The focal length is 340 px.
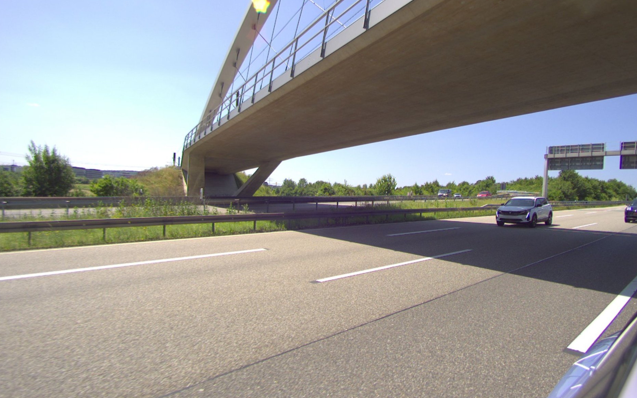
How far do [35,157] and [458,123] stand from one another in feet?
97.5

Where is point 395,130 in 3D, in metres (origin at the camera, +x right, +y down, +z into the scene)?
(4.94, -4.24, 21.89)

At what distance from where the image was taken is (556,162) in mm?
51589

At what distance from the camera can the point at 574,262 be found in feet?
26.2

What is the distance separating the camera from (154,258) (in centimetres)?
830

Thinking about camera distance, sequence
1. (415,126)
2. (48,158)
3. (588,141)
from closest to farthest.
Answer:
(415,126) → (48,158) → (588,141)

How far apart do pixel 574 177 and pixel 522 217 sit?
209 ft

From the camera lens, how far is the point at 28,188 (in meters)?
24.9

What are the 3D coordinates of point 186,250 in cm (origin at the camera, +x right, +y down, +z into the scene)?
(-379, 140, 964)

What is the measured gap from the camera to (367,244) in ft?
35.8

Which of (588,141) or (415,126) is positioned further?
(588,141)

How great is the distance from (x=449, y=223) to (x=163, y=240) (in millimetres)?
15178

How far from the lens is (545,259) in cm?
839

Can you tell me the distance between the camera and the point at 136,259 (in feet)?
26.6

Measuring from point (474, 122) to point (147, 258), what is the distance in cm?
1777

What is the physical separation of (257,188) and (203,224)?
32.4 meters

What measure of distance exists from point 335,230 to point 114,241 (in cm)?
860

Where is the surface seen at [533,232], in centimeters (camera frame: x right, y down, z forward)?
(938, 139, 1493)

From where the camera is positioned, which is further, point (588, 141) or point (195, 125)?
point (588, 141)

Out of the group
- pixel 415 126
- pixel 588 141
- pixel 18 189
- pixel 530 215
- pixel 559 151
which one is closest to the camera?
pixel 530 215

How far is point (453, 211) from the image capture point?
2753 cm

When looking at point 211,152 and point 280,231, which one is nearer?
point 280,231

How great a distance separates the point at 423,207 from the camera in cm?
2851
